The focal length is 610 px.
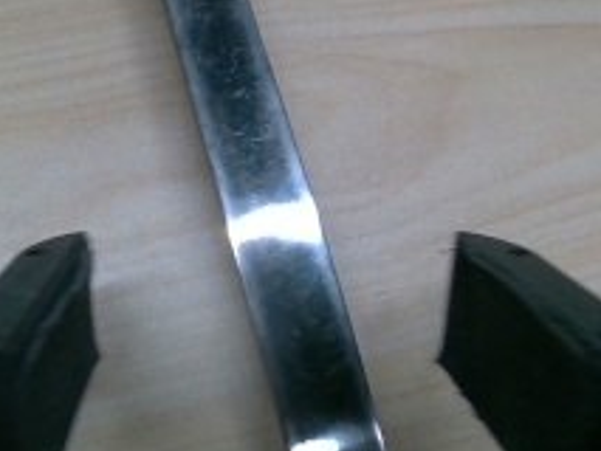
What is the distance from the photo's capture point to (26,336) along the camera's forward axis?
2.58 inches

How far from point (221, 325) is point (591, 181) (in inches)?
3.38

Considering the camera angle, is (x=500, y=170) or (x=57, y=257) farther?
(x=500, y=170)

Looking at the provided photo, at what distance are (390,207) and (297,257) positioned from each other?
0.089 ft

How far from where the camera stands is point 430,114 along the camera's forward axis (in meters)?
0.140

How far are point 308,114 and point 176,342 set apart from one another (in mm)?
57

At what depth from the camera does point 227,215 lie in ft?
0.385

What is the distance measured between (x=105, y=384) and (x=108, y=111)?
5.7 centimetres

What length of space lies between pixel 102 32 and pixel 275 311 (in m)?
0.073

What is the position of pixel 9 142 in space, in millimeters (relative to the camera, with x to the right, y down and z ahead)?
(-61, -18, 122)

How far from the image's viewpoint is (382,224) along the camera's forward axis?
132mm

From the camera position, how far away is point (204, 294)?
0.398 feet

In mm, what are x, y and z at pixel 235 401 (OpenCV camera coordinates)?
(-13, 34, 117)

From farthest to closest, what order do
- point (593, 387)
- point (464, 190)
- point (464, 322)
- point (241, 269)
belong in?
1. point (464, 190)
2. point (241, 269)
3. point (464, 322)
4. point (593, 387)

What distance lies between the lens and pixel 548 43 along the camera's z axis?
15.0cm

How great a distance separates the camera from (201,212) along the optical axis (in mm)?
126

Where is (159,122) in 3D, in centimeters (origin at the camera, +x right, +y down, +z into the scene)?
(-3.0, -2.2, 12.9)

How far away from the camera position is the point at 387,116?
0.454 feet

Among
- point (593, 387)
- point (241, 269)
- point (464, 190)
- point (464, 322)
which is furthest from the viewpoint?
point (464, 190)

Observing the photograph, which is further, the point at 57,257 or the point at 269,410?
the point at 269,410

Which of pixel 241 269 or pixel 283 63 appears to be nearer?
pixel 241 269

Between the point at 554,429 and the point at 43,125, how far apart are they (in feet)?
0.352

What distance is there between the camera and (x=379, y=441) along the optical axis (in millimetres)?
110
